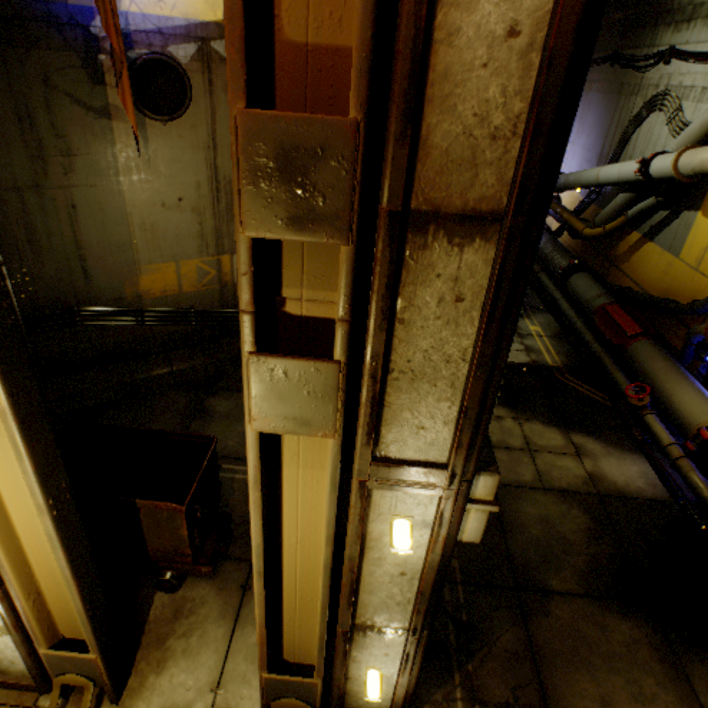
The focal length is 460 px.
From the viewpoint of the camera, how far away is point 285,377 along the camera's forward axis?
2.19 metres

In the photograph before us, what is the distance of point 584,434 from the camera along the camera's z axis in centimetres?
763

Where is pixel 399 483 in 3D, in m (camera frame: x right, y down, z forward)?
(0.25, 0.70, 2.59)

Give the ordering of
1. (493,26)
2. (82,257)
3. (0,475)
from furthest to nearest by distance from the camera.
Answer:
(82,257)
(0,475)
(493,26)

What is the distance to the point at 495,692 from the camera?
14.8 ft

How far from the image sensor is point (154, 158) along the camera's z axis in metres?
6.34

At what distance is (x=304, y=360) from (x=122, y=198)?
5721 millimetres

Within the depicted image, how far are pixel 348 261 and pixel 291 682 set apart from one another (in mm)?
3532

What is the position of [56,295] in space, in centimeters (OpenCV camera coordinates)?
(-431, -86, 664)

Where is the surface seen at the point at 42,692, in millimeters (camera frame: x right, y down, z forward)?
(-2713, 2932, 4249)

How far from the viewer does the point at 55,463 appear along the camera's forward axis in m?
2.89

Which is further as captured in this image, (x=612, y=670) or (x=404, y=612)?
(x=612, y=670)

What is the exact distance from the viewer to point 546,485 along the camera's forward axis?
21.9 ft

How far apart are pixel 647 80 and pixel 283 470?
44.7 ft

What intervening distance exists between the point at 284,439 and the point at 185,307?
5801 millimetres

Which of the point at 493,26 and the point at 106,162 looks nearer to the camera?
the point at 493,26

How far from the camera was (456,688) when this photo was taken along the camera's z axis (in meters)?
4.51

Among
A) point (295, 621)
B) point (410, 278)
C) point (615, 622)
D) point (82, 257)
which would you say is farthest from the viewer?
point (82, 257)

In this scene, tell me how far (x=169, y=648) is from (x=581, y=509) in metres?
5.18

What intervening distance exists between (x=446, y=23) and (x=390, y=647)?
3912 mm

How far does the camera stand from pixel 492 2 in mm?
1426

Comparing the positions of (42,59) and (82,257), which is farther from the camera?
(82,257)

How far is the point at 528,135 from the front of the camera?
1588mm
